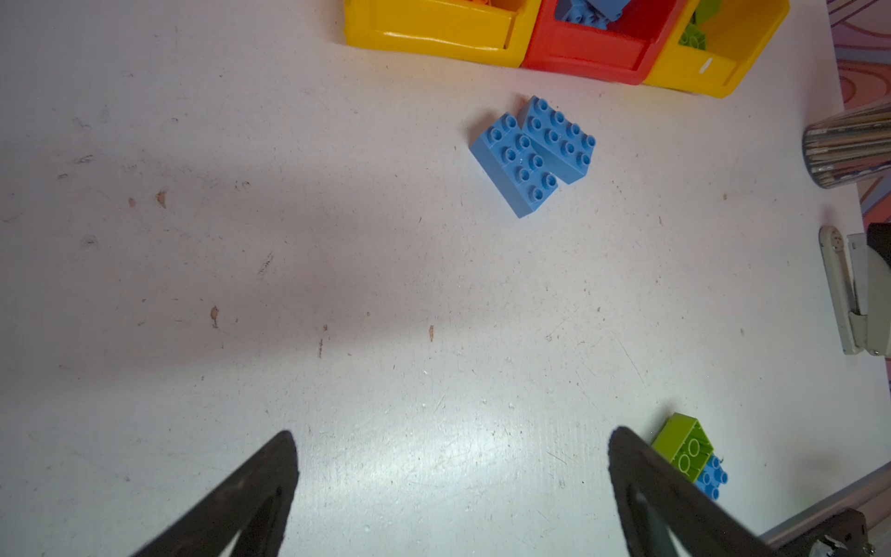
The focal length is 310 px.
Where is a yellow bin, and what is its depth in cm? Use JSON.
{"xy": [462, 29], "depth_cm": 19.7}
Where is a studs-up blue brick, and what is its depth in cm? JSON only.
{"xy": [564, 145], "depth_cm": 23.5}
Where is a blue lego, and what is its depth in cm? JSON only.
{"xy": [502, 149], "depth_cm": 22.0}
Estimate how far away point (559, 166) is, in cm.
24.5
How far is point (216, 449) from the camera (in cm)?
16.2
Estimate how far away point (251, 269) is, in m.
0.175
